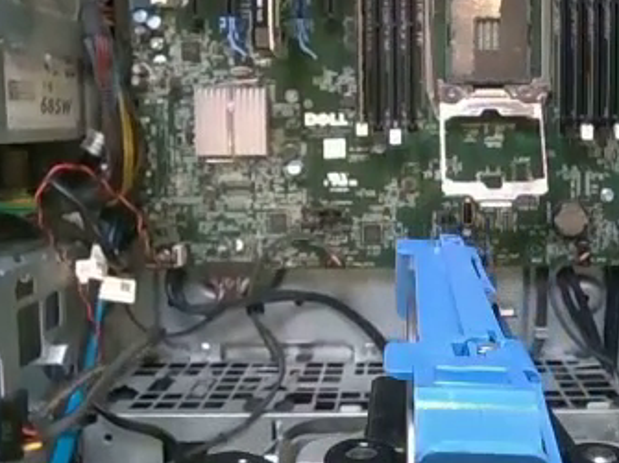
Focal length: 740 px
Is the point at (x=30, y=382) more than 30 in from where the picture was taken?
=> no
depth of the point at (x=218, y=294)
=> In this image, the depth of the point at (x=218, y=294) is roughly 0.480 m.
